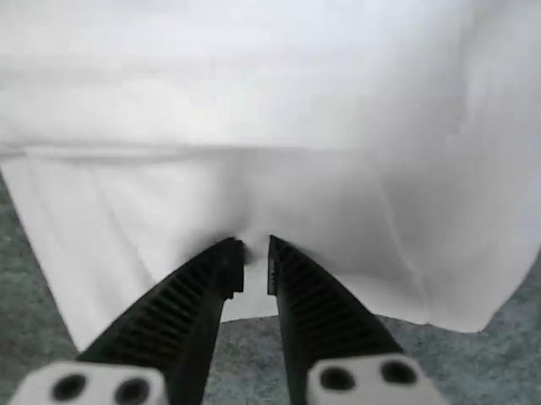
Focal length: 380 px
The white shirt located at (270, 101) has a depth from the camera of 10.3 cm.
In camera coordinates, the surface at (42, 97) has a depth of 10.4 cm.
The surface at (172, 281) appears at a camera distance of 10.4 cm.
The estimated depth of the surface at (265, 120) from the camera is 10.6 cm.
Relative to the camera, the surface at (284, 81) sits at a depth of 10.0 cm.
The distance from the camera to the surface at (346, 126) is 10.5 cm.
